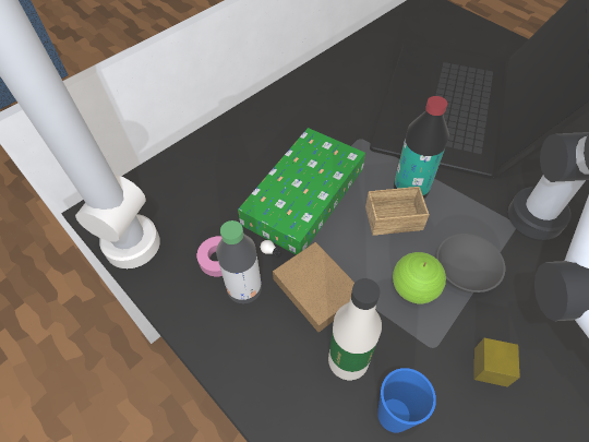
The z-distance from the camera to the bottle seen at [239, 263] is 65 centimetres.
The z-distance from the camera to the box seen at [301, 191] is 81 centimetres.
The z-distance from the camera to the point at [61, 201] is 90 centimetres.
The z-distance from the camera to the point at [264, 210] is 79 centimetres.
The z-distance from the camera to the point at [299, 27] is 109 centimetres.
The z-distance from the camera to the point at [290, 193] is 81 centimetres.
